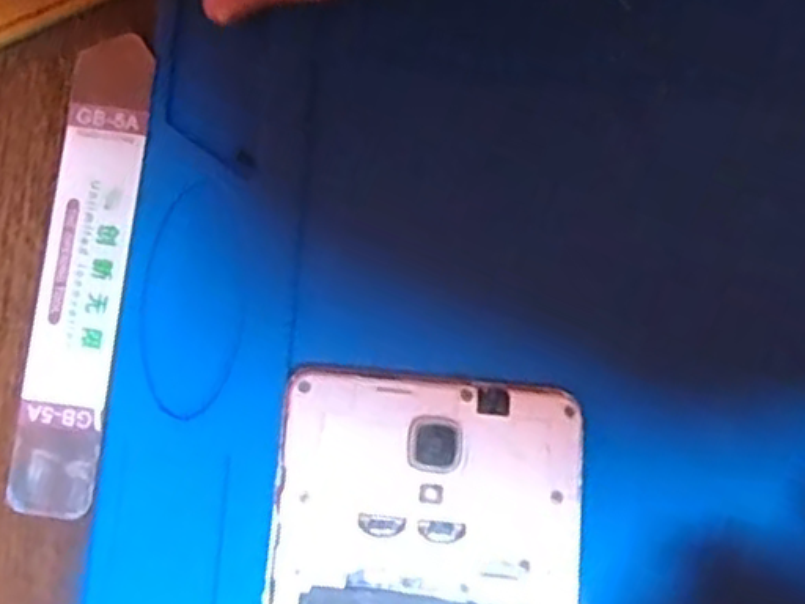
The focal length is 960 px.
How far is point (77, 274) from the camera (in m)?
0.233
